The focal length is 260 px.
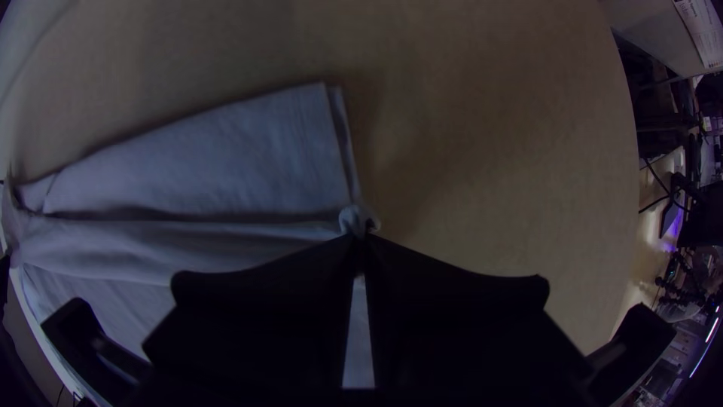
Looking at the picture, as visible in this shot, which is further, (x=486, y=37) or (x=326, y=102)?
(x=486, y=37)

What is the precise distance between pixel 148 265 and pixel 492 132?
216mm

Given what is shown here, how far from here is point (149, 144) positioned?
0.10 m

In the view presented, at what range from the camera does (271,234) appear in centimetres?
11.1

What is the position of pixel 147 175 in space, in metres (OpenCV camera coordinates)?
(-0.114, 0.002, 0.104)

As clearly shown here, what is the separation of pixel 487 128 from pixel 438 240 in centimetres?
7.0

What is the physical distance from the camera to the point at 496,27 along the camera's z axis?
0.14 metres

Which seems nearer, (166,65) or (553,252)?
(166,65)

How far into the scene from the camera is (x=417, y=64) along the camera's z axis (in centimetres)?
13.1

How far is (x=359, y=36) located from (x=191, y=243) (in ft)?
0.46

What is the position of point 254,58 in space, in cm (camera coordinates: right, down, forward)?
(-5.7, -6.1, 12.2)

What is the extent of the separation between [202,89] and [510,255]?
21.0cm

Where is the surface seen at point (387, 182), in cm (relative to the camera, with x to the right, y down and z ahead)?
(1.4, 0.5, 13.1)

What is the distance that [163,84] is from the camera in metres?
0.12

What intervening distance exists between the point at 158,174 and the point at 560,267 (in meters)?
0.27

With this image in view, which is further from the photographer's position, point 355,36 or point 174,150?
point 355,36

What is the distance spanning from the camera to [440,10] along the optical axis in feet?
0.43

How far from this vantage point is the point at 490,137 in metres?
0.14

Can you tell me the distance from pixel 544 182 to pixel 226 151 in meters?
0.19

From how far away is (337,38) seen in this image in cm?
12.6

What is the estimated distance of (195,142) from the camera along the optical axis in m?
0.10
